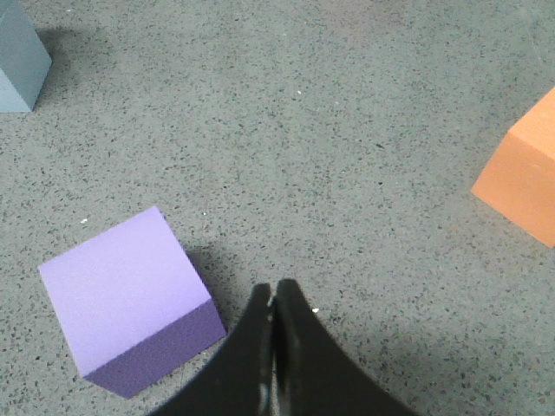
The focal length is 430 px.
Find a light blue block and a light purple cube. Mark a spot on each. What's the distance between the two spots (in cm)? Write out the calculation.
Light blue block: at (26, 61), depth ≈ 33.2 cm
Light purple cube: at (132, 301), depth ≈ 19.3 cm
Difference in the image plane ≈ 19.8 cm
Depth difference = 33.2 - 19.3 = 13.9 cm
Straight-line distance = sqrt(difference in the image plane^2 + depth difference^2) = sqrt(19.8^2 + 13.9^2) = 24.2 cm
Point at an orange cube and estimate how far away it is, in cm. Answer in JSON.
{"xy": [515, 184], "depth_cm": 25.9}
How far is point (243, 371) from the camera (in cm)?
7.4
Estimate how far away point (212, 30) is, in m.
0.39
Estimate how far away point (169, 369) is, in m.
0.23
